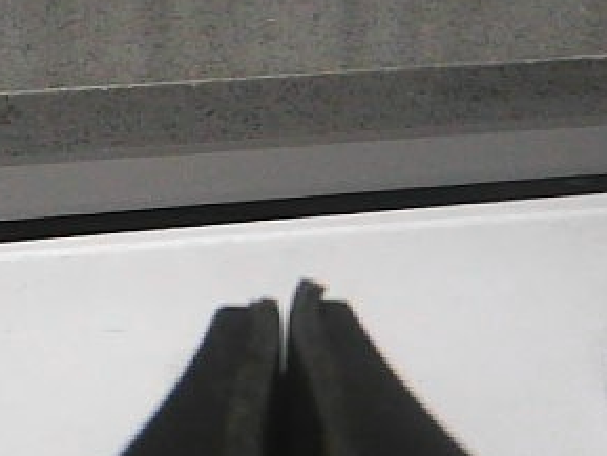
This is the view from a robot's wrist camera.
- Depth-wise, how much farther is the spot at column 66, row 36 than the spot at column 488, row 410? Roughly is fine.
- 5 inches
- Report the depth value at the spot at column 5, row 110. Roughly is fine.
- 22 inches
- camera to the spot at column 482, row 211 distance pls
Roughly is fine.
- 25 inches
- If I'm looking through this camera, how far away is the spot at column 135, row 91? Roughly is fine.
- 22 inches
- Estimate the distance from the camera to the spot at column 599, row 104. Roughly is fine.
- 24 inches
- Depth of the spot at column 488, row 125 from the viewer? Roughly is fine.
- 24 inches
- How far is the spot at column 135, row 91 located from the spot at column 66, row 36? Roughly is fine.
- 3 inches
